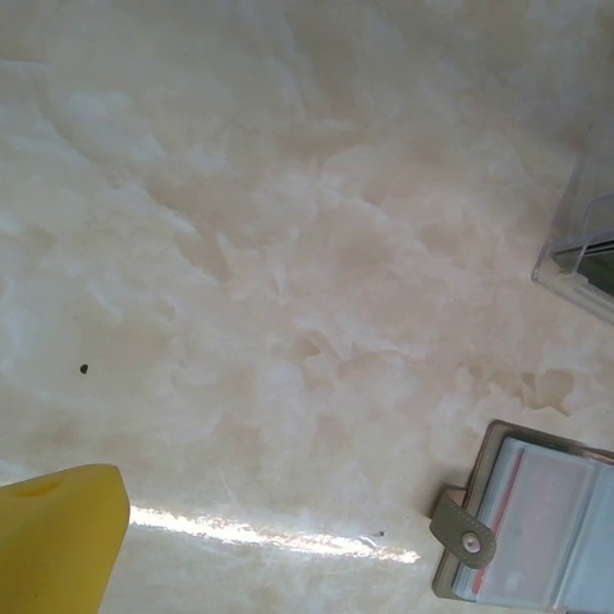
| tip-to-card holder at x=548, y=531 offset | 10 cm right, 18 cm down, 14 cm forward |
